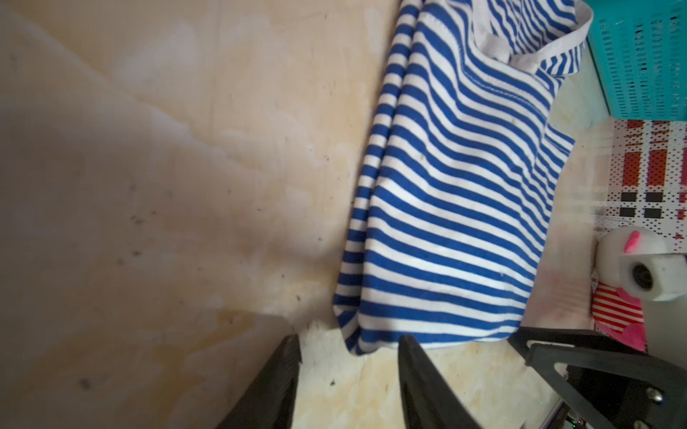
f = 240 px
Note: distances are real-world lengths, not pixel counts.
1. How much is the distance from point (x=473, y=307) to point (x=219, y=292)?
13.3 cm
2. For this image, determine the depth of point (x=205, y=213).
7.8 cm
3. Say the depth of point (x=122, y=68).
6.4 cm
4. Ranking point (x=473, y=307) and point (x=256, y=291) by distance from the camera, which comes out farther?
point (x=473, y=307)
